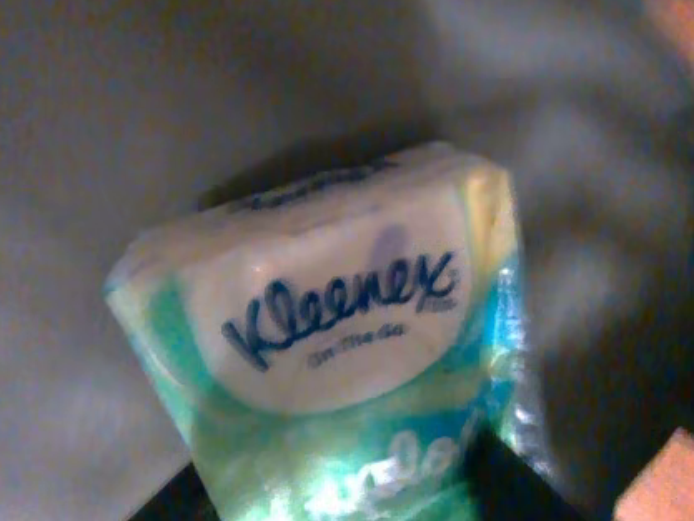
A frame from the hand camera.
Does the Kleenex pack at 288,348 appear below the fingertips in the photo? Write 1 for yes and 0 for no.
0

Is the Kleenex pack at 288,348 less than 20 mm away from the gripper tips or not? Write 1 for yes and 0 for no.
0

